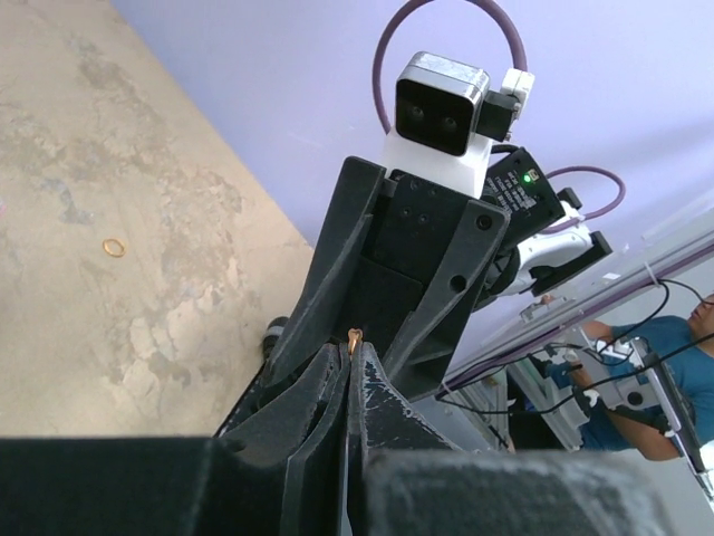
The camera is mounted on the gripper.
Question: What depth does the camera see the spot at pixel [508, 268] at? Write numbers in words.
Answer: thirty-eight centimetres

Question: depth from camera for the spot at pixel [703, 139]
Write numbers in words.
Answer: seventy-two centimetres

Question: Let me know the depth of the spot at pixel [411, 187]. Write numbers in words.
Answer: twenty-five centimetres

